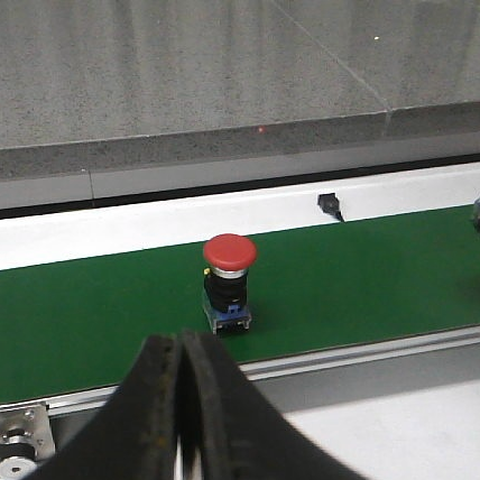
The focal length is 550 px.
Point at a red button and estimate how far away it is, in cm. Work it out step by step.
Position in the image: (228, 251)
Edge pixels: (203, 252), (256, 252)
Size in the image = 256 - 203 = 53 px
True size ≈ 3.7 cm
Distance from the camera = focal length * true size / size in the image = 550 * 3.7 / 53 = 38.4 cm
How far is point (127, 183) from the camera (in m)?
0.683
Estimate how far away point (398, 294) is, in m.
0.456
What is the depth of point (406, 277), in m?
0.473
